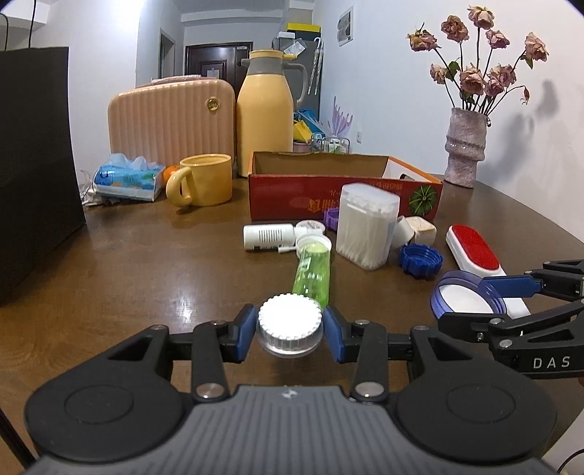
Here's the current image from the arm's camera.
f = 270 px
(1) To slide the white ribbed bottle cap located at 291,319 toward the yellow mug, which way do I push it, right or left, from the camera's view?
Solution: Left.
(2) Suppose the image is mirrored top-to-bottom; is the tall yellow thermos jug then positioned higher in it than the white ribbed bottle cap located at 291,319?
Solution: No.
(3) Which side should I shove the yellow mug from, right or left, so it slides out of the frame across the closer side edge?
Solution: Right.
(4) Is the sign of range_to(the white ribbed bottle cap located at 291,319) minus range_to(the tall yellow thermos jug) negative or positive?
Solution: Negative.
